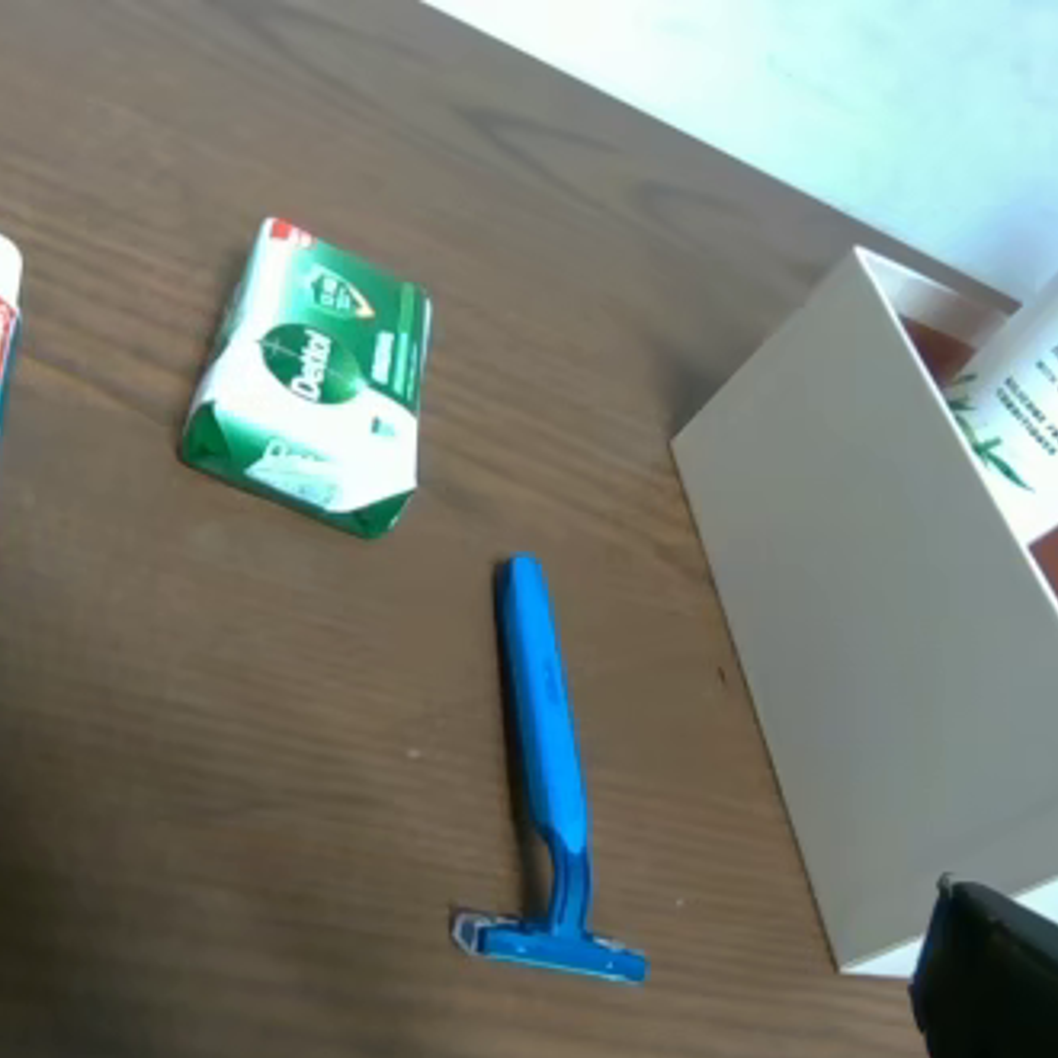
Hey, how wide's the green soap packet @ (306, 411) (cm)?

approx. 5 cm

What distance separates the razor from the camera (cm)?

approx. 22 cm

